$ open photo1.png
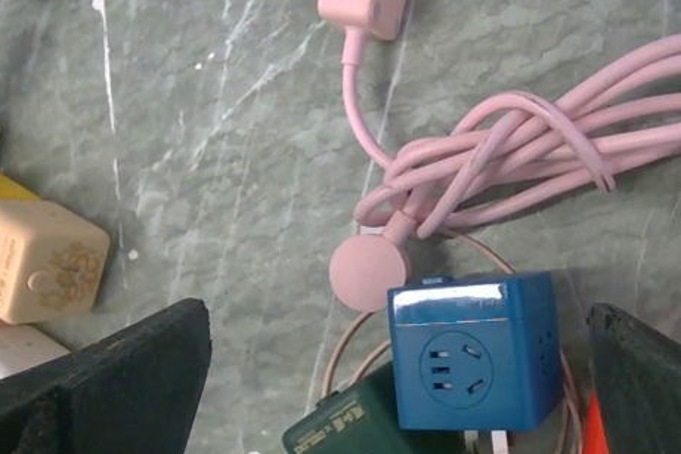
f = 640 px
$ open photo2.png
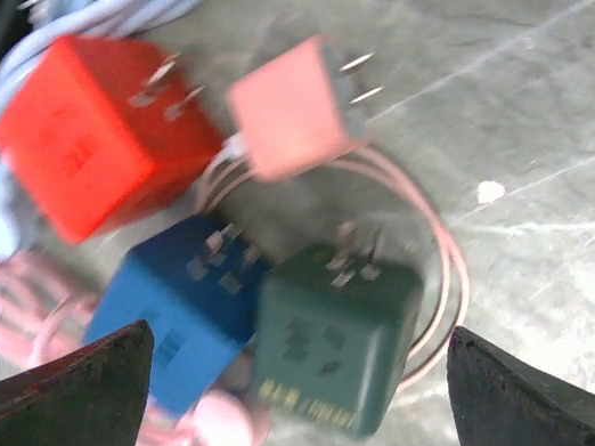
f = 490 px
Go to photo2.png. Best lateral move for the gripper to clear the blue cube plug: right.
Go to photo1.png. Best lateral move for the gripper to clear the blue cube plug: left.
